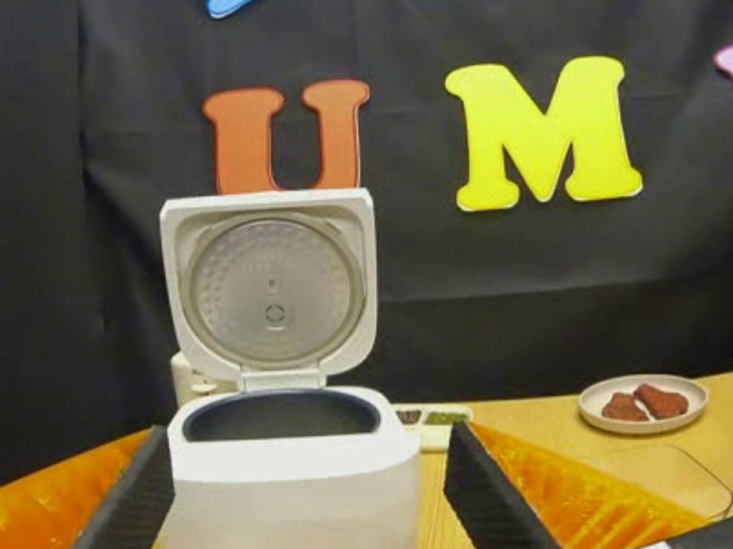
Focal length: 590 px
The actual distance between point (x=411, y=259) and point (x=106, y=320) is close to 24.4in.
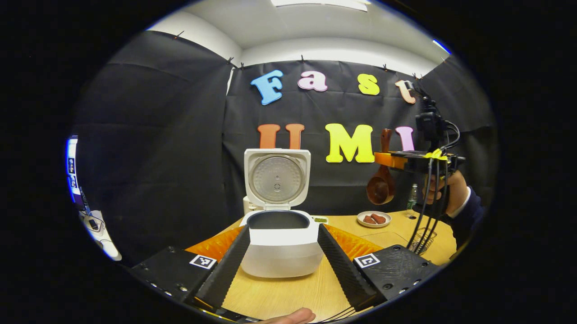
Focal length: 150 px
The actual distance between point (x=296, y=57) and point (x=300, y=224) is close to 55.0in.
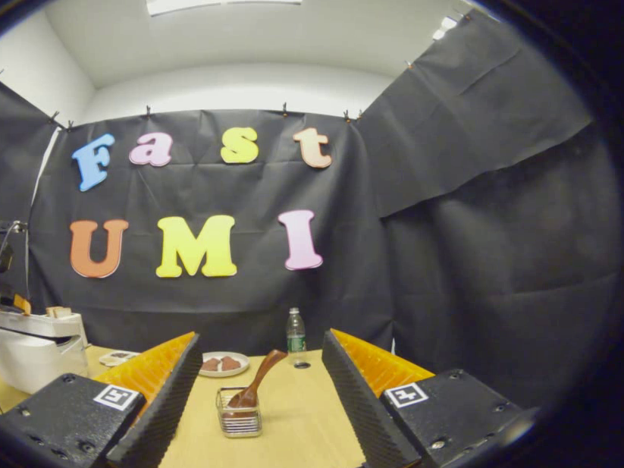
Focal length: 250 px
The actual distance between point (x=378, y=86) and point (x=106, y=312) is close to 117.0in.
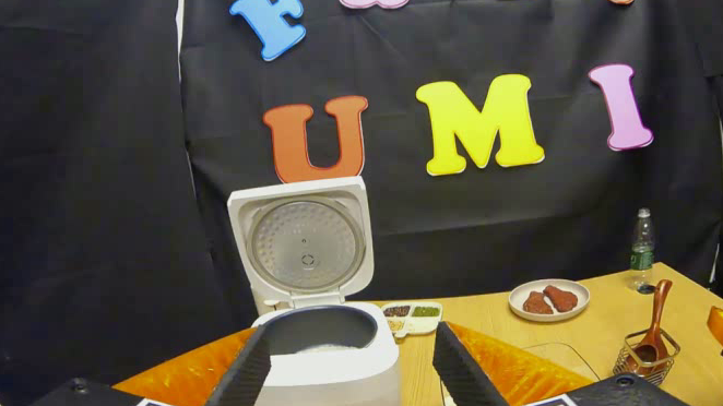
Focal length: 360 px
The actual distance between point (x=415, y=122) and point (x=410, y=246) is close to 15.9in.
